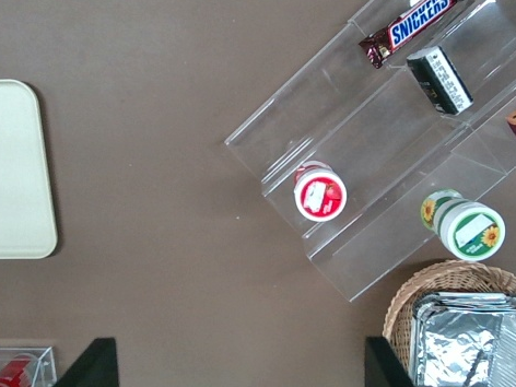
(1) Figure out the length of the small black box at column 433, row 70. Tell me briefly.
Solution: End to end, the small black box at column 433, row 70 spans about 7.6 centimeters.
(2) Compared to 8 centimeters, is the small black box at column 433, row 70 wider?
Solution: No
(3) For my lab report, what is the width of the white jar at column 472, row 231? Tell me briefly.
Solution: The real width of the white jar at column 472, row 231 is roughly 4.7 centimeters.
